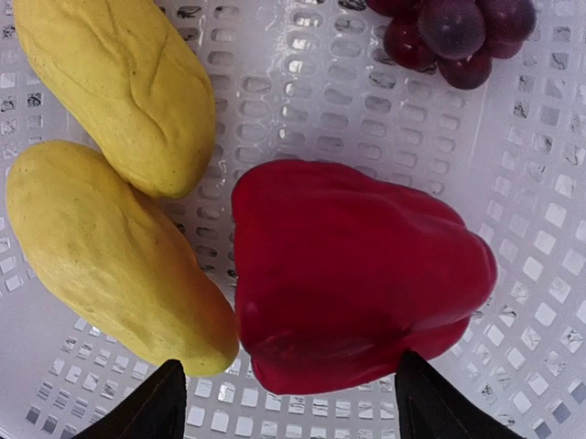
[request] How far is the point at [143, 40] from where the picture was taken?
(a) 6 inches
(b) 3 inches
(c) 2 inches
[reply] b
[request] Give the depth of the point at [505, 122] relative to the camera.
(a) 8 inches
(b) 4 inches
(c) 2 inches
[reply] b
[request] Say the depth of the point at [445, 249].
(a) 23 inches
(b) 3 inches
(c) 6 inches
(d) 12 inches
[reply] b
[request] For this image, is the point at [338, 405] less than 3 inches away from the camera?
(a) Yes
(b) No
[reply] b
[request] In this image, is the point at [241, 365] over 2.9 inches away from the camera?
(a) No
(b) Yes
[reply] b
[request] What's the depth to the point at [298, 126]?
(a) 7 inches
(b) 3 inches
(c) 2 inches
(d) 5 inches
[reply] d
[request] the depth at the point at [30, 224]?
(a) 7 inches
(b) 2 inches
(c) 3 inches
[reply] c
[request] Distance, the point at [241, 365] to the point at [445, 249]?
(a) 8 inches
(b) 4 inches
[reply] b
